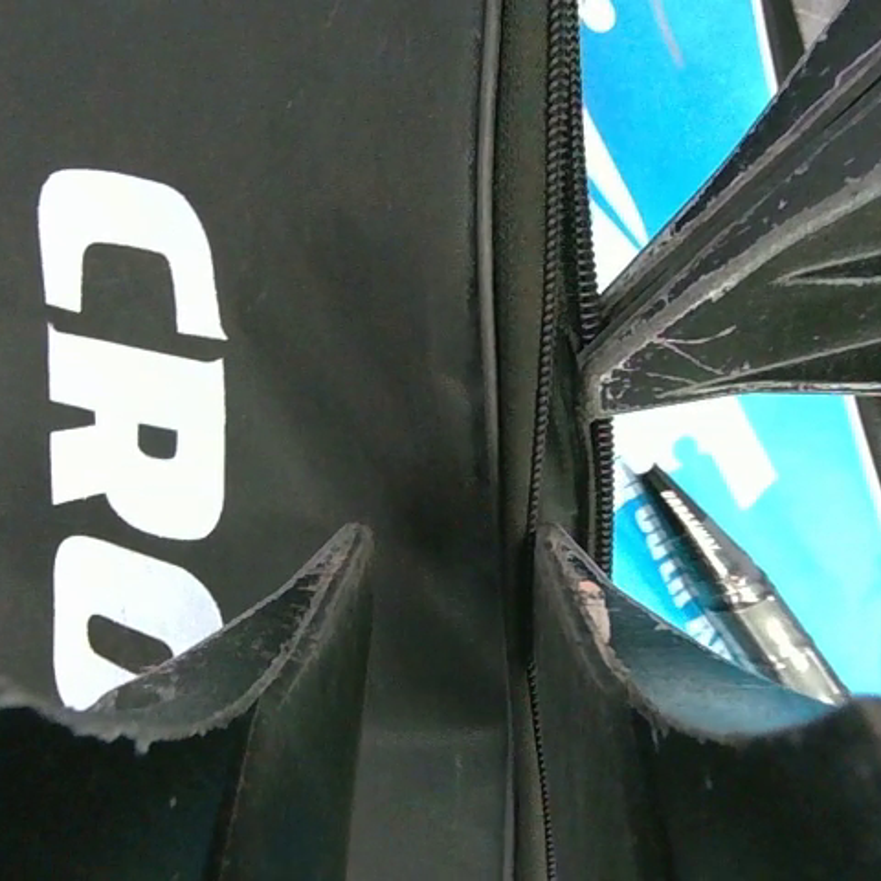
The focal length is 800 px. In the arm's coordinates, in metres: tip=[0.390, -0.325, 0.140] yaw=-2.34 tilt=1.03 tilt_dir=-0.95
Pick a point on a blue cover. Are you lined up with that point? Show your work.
Blue cover: pixel (764, 454)
Where the gripper would land if lowered vertically: (446, 542)
Error right in the picture ≈ 0.158 m
Error up in the picture ≈ 0.032 m
Picture right, in the arm's axes = (cos(yaw), sin(yaw)) = (cos(-2.34), sin(-2.34)) = (-0.696, -0.718)
Picture up, in the arm's axes = (-sin(yaw), cos(yaw)) = (0.718, -0.696)
Move = error right * picture right + error up * picture up = 0.158 * (-0.696, -0.718) + 0.032 * (0.718, -0.696) = (-0.087, -0.136) m
New position = tip + move = (0.390, -0.325) + (-0.087, -0.136) = (0.303, -0.461) m
Distance to move = sqrt((-0.087)^2 + (-0.136)^2) = 0.161 m
Lined up (within 0.02 m)? 0.161 >= 0.02, so no
